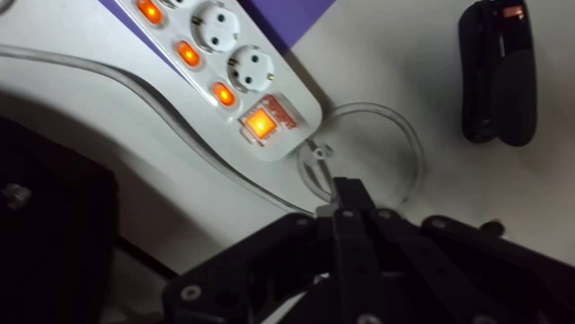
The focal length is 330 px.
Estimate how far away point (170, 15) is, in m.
0.262
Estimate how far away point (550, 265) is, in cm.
9.9
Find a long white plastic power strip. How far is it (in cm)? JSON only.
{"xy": [213, 67], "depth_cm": 27.5}
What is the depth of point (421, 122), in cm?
33.5
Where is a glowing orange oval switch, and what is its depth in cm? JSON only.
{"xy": [223, 94], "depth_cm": 28.0}
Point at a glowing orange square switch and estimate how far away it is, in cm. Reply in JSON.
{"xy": [260, 123], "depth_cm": 28.8}
